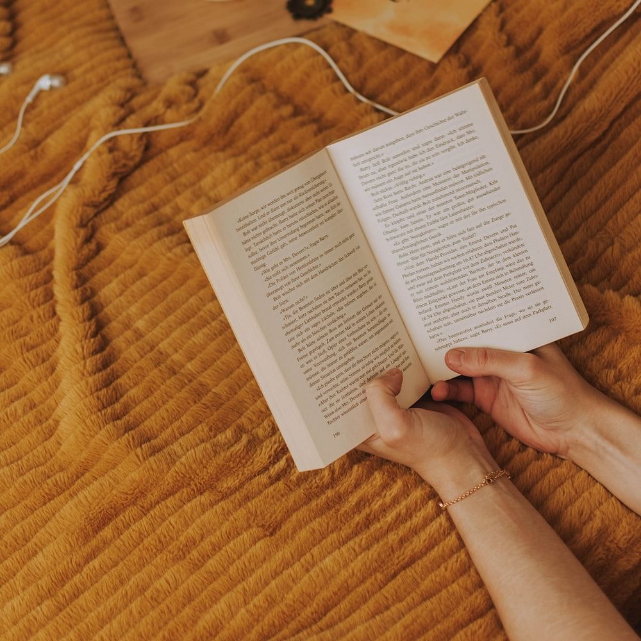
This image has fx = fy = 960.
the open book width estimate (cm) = 21.8
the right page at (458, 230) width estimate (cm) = 11.5
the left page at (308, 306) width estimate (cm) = 10.1
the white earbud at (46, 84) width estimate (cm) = 1.3
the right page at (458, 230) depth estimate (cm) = 64.1
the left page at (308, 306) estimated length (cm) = 18.0
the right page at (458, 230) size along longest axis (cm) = 17.6
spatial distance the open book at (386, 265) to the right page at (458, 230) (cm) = 5.4
